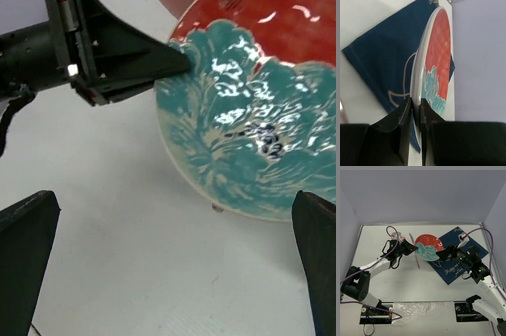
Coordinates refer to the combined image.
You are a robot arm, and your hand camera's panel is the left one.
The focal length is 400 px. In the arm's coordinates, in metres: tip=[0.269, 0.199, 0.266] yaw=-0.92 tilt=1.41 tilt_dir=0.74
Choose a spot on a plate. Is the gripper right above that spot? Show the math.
Plate: pixel (311, 96)
Spot straight below the gripper: (322, 298)
Gap right in the image ≈ 0.041 m (measured in the arm's xy plane; from this camera angle, the point appears left of the landing spot)
Gap up in the image ≈ 0.121 m
Image right, in the arm's axes = (cos(yaw), sin(yaw)) = (cos(-0.92), sin(-0.92)) = (0.606, -0.796)
Image up, in the arm's axes = (-sin(yaw), cos(yaw)) = (0.796, 0.606)
Move = gap right · image right + gap up · image up = 0.041 · (0.606, -0.796) + 0.121 · (0.796, 0.606) = (0.121, 0.041) m
Target = tip + move = (0.269, 0.199) + (0.121, 0.041) = (0.390, 0.240) m
Distance to move = √(0.121² + 0.041²) = 0.128 m
Lined up (within 0.02 m)? 0.128 ≥ 0.02, so no
